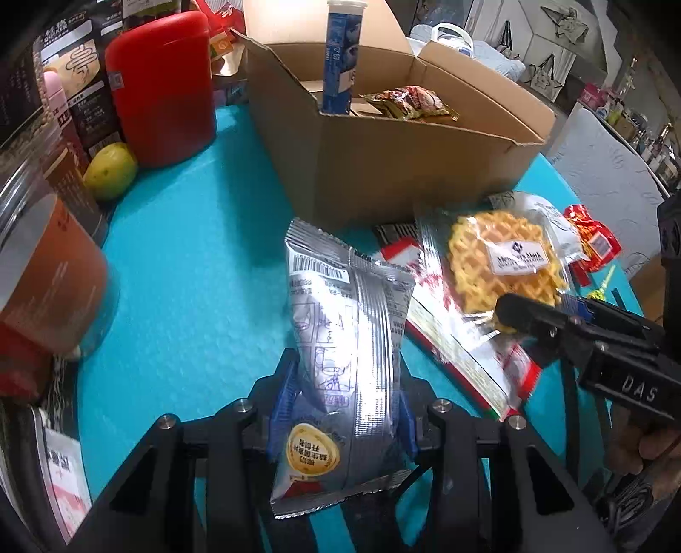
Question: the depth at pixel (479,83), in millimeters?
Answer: It's 200 mm away.

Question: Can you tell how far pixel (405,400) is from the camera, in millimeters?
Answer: Around 80 mm.

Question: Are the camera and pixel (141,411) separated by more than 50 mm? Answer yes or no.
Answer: Yes.

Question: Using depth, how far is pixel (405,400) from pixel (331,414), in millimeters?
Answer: Somewhere around 25 mm.

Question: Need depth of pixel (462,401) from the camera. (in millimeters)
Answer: I'd say 125 mm.

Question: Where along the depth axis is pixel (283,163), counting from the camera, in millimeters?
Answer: Its depth is about 168 mm.

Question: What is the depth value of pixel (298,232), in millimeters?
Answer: Looks like 107 mm.

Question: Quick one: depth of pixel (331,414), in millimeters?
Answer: That's 77 mm.

